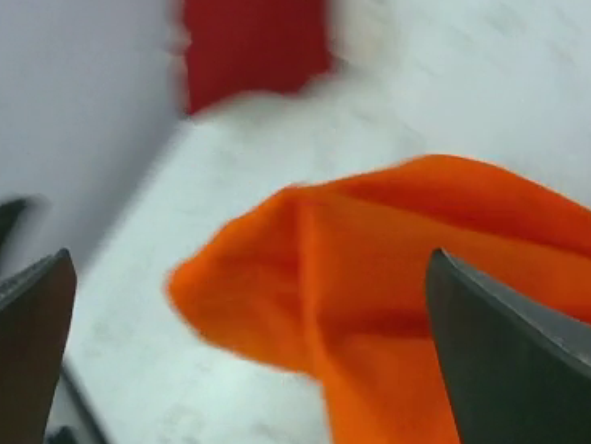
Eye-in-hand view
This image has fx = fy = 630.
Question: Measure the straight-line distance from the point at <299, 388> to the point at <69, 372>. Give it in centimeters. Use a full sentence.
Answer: Measured point to point, the point at <299, 388> and the point at <69, 372> are 35.1 cm apart.

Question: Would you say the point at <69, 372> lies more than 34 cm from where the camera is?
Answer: yes

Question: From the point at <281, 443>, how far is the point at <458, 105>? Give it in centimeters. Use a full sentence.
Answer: The direct distance between the point at <281, 443> and the point at <458, 105> works out to 35.3 cm.

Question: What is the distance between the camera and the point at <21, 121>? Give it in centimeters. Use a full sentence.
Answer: The estimated depth of the point at <21, 121> from the camera is 76.3 cm.

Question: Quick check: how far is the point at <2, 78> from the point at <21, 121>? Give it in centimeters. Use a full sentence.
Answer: Going straight from the point at <2, 78> to the point at <21, 121> covers 6.2 cm.

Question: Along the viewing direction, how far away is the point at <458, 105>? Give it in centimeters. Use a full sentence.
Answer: Relative to the camera, the point at <458, 105> sits at a depth of 60.1 cm.

